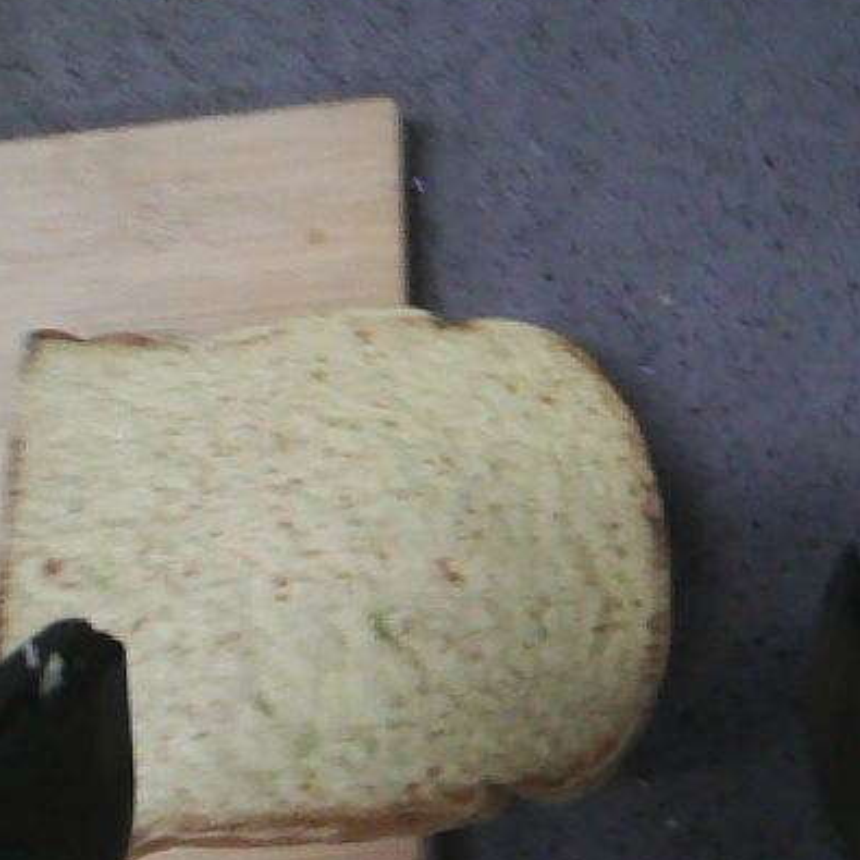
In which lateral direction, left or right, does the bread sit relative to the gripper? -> Left.
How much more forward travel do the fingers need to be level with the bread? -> About 108 millimetres.
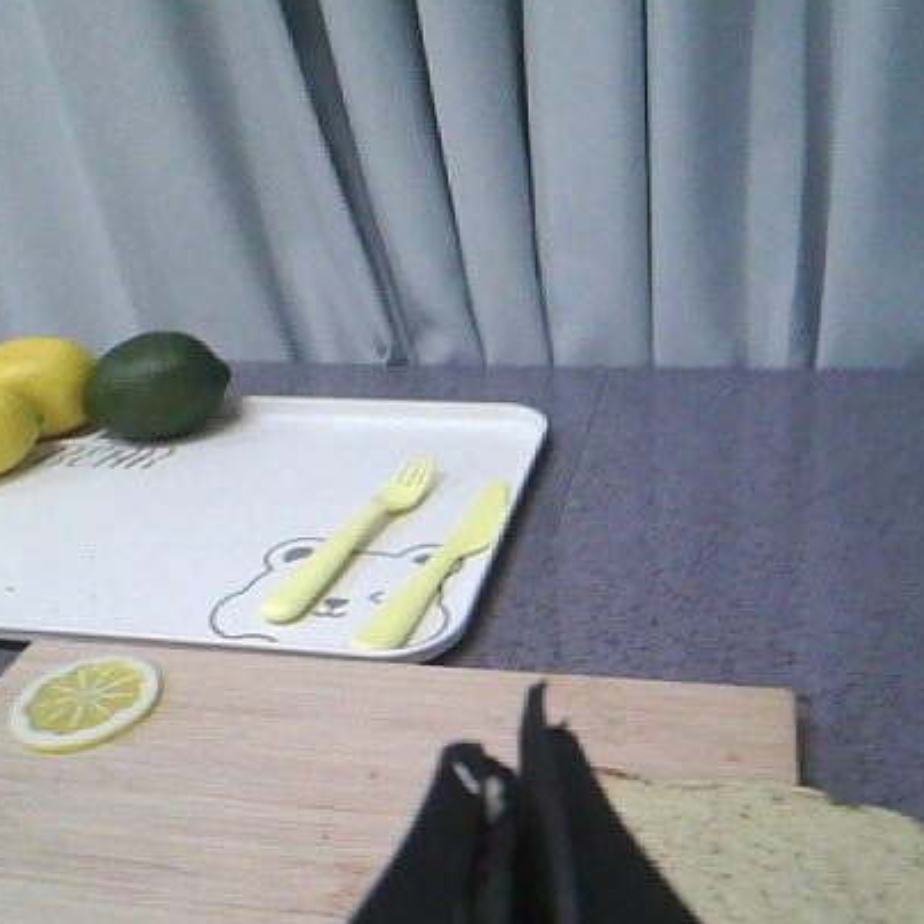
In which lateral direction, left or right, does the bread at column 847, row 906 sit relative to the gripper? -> Right.
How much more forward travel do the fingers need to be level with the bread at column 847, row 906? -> About 170 millimetres.
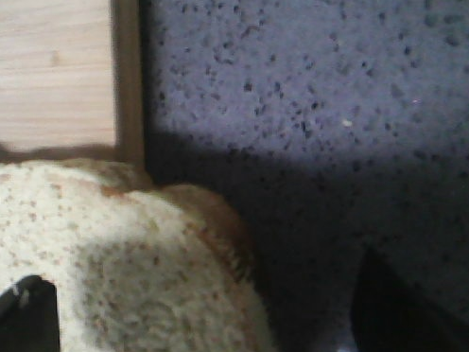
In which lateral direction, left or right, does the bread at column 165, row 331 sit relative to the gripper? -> Left.
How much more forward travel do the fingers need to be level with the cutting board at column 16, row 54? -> About 66 millimetres.
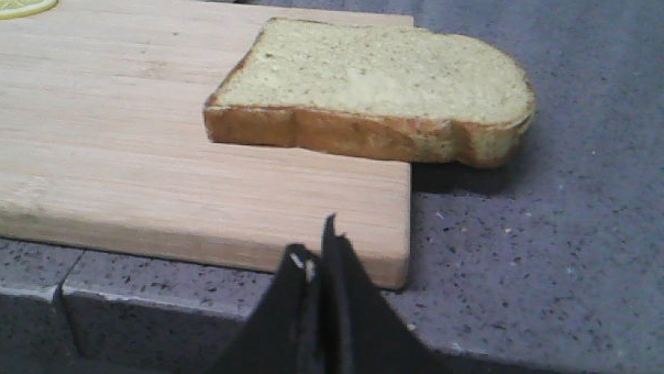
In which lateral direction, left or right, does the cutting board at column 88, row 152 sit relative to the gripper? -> Left.
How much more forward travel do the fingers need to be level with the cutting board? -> About 117 millimetres.
